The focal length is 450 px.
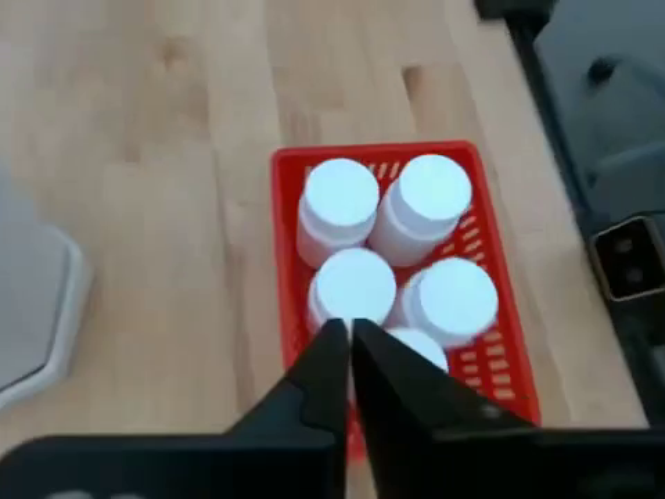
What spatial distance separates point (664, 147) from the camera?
49.63 inches

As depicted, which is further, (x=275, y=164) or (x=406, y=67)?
(x=406, y=67)

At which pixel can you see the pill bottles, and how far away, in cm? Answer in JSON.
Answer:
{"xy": [340, 197], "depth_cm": 21.5}

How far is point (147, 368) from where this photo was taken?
0.809ft

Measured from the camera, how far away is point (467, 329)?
0.656 ft

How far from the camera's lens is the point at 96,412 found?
236 millimetres

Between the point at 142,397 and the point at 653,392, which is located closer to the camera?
the point at 142,397

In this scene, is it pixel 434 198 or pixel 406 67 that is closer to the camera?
pixel 434 198

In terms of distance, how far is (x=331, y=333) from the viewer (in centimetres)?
9.5

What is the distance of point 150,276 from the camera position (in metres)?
0.264

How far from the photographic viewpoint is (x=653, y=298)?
261 millimetres

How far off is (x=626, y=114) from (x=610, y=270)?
138.7cm

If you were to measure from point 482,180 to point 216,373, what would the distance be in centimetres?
18.1

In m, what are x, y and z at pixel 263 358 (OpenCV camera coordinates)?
(-0.040, 0.063, 0.256)

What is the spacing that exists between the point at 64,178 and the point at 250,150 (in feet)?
0.398

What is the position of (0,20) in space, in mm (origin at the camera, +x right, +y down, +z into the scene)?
(-244, -168, 312)

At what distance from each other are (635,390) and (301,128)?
0.264m

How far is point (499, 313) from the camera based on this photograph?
0.227m
